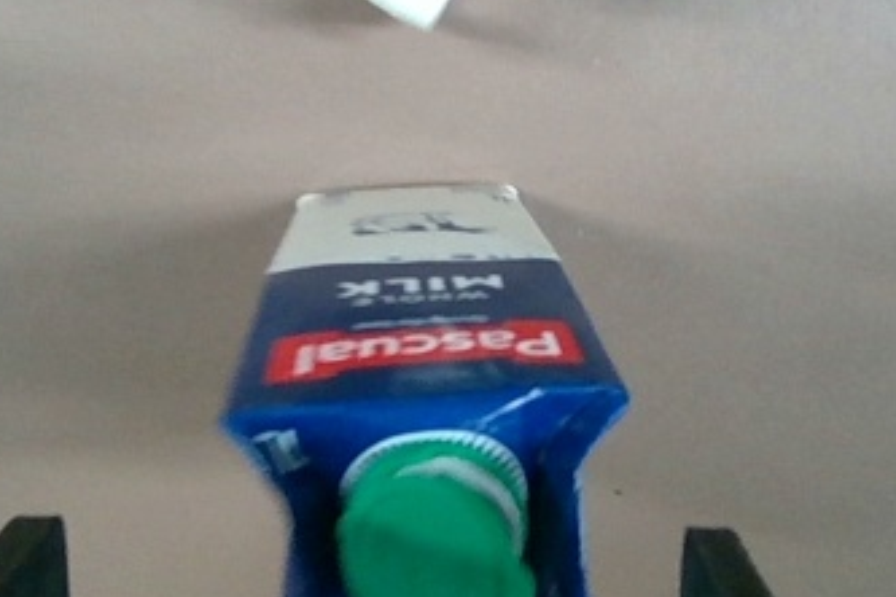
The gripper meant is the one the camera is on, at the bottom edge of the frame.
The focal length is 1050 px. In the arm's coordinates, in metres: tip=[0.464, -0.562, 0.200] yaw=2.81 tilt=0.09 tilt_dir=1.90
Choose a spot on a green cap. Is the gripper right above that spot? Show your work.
Green cap: at (437, 501)
Where the gripper would land: (376, 556)
Error right in the picture: about 0.010 m
Error up in the picture: about 0.009 m
Picture right, in the arm's axes = (cos(yaw), sin(yaw)) = (cos(2.81), sin(2.81)) = (-0.946, 0.326)
Picture up, in the arm's axes = (-sin(yaw), cos(yaw)) = (-0.326, -0.946)
Move = error right * picture right + error up * picture up = 0.010 * (-0.946, 0.326) + 0.009 * (-0.326, -0.946) = (-0.012, -0.005) m
New position = tip + move = (0.464, -0.562) + (-0.012, -0.005) = (0.452, -0.567) m
Distance to move = sqrt((-0.012)^2 + (-0.005)^2) = 0.013 m
Lined up (within 0.02 m)? 0.013 < 0.02, so yes
